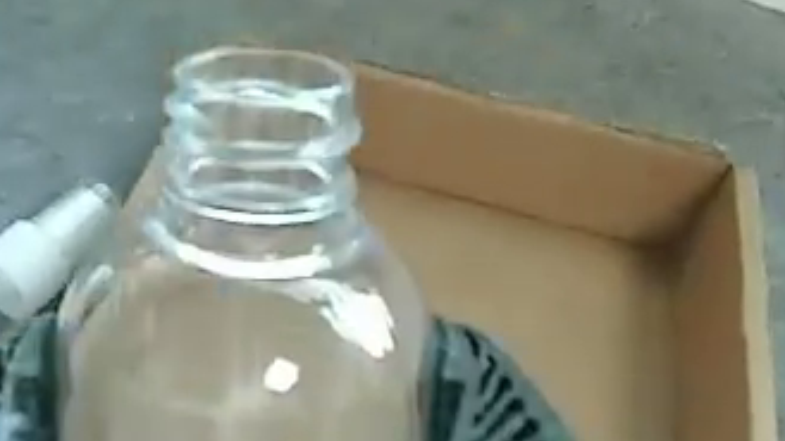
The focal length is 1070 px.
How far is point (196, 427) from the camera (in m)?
0.107
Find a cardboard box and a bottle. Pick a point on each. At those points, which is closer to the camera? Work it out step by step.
Cardboard box: at (600, 246), depth ~ 32.2 cm
Bottle: at (244, 337), depth ~ 10.5 cm
Comparison: 10.5 < 32.2
Answer: bottle
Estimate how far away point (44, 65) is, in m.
0.365
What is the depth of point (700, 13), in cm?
41.8
